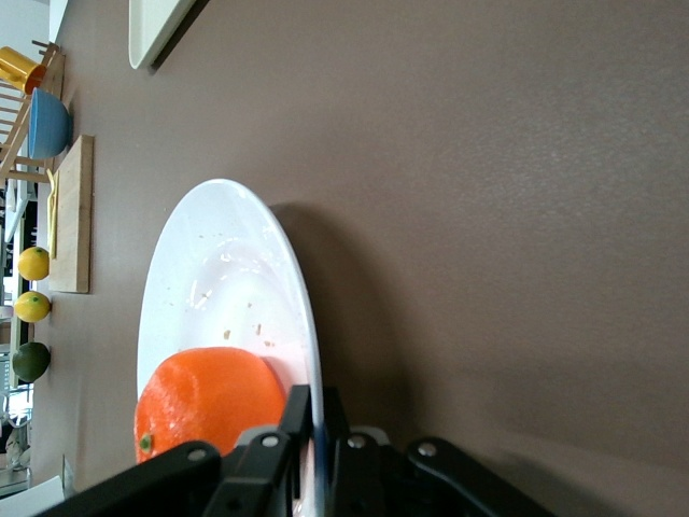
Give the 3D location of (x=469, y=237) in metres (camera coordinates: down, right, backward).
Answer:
(-0.008, 0.041, -0.141)

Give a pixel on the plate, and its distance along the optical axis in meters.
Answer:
[204, 291], 0.270 meters

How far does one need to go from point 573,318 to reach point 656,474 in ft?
0.13

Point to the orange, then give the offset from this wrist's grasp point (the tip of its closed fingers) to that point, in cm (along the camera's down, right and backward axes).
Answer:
(204, 403), offset (-0.2, -4.7, -0.5)

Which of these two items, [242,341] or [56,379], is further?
[56,379]

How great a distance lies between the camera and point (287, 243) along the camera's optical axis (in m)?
0.16

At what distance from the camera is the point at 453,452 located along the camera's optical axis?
0.11 m

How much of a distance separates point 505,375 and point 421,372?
3.3cm

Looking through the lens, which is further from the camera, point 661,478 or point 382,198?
point 382,198

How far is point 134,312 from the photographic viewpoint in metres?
0.44

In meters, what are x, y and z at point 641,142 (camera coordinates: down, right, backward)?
(-0.030, 0.075, -0.105)

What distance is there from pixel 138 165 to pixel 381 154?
1.191ft

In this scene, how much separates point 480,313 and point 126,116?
50.0 centimetres

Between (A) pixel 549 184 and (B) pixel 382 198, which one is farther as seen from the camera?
(B) pixel 382 198

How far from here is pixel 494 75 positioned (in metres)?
0.14

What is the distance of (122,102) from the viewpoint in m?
0.50

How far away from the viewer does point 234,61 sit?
280mm

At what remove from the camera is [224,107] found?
0.942ft

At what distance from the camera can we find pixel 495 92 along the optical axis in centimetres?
13.5
